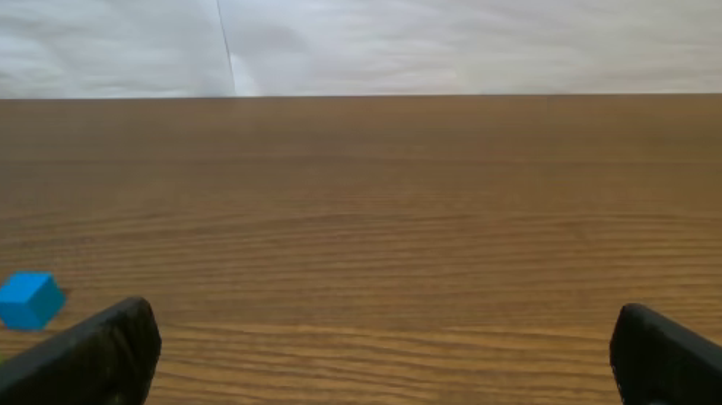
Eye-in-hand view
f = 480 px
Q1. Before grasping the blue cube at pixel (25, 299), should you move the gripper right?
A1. No.

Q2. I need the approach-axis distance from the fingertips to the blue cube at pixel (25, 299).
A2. 15.8 cm.

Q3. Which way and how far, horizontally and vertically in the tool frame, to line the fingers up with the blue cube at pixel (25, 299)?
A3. 23.6 cm to the left, then 14.2 cm down.

